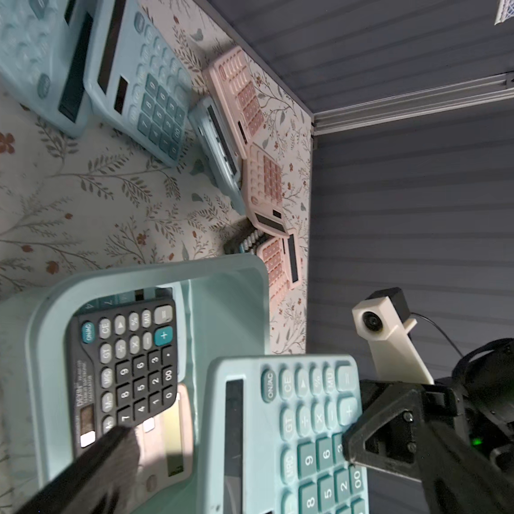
### For alignment with the blue calculator at (30,36), what lateral step should the arm take? Measure in cm. Reply in plain English.
Roughly 17.5 centimetres left.

### Question for the scene: gripper goes 11 centimetres ahead in its facing direction — is the blue calculator at (30,36) still beyond it? (yes/no)
Yes

